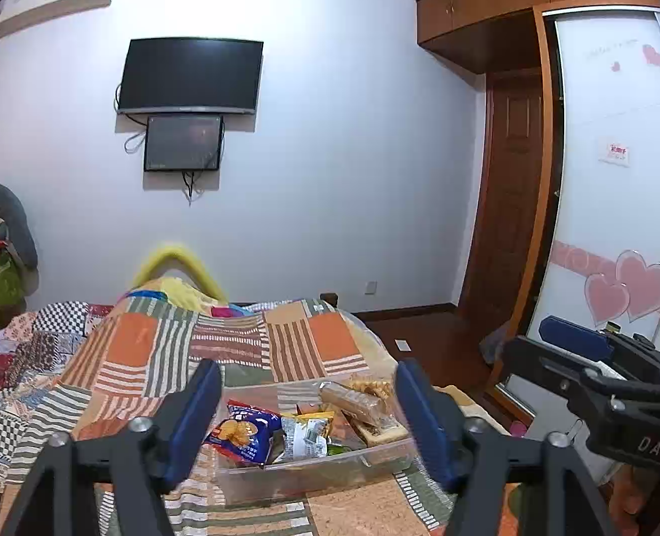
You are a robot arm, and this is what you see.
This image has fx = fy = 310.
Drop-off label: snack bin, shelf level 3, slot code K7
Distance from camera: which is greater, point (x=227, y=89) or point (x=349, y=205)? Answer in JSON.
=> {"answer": "point (x=349, y=205)"}
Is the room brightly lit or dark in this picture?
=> Fairly brightly lit
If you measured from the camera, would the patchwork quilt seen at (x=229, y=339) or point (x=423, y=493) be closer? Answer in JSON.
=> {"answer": "point (x=423, y=493)"}
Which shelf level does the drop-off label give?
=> Shelf level 3
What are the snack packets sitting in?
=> The snack packets are in a clear plastic bin.
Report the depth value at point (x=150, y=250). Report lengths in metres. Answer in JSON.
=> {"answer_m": 1.4}
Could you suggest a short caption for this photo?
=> Robot grippers near a bin of snacks
